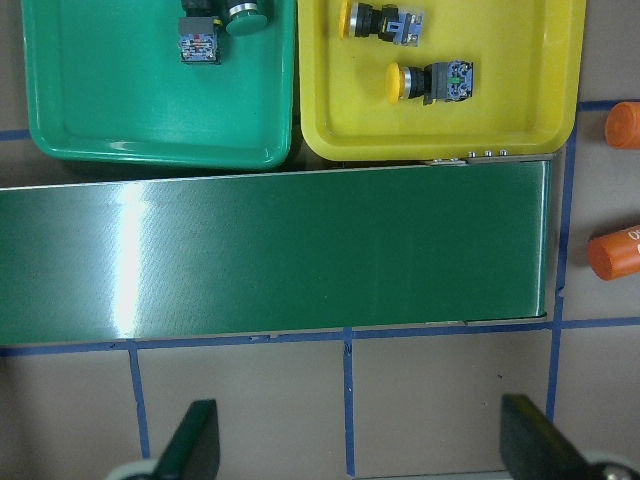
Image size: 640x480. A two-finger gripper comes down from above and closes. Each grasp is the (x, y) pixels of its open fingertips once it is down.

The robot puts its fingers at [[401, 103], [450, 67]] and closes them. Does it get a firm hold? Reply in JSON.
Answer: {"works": false, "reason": "too_narrow"}

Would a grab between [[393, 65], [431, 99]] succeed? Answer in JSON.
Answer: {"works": false, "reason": "too_narrow"}

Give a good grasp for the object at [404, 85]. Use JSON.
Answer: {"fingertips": [[424, 115], [427, 54]]}

